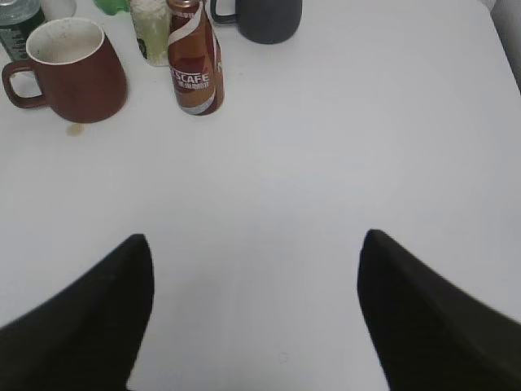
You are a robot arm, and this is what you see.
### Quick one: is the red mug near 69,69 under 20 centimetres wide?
Yes

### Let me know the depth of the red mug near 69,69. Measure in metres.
0.392 metres

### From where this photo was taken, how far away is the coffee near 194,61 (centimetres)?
40.2 centimetres

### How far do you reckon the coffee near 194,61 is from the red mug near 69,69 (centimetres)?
12.1 centimetres

